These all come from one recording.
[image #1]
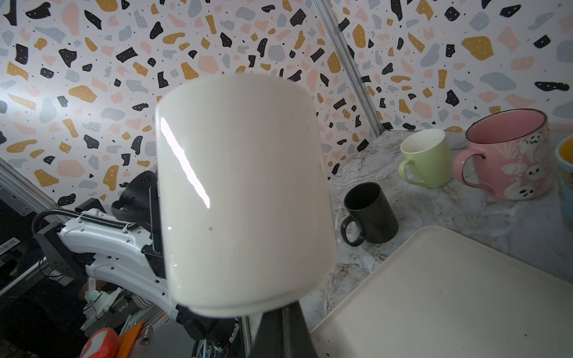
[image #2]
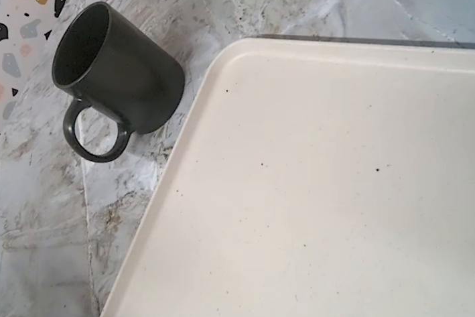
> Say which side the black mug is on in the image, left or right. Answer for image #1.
Right
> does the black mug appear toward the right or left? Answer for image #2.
Left
